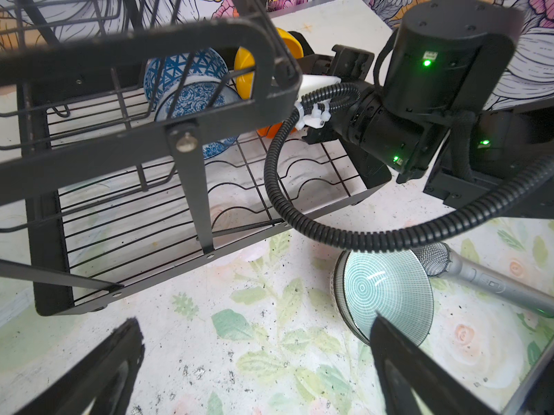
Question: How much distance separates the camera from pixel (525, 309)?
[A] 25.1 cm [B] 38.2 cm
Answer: [B] 38.2 cm

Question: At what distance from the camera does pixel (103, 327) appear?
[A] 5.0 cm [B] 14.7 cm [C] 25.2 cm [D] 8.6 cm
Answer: [C] 25.2 cm

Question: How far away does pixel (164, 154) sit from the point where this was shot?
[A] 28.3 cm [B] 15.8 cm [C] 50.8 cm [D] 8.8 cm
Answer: [D] 8.8 cm

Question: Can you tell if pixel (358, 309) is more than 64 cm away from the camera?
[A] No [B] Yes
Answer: [A] No

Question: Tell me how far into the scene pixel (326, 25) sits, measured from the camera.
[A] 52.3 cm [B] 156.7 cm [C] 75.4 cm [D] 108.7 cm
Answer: [A] 52.3 cm

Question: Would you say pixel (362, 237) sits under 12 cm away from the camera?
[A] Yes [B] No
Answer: [B] No

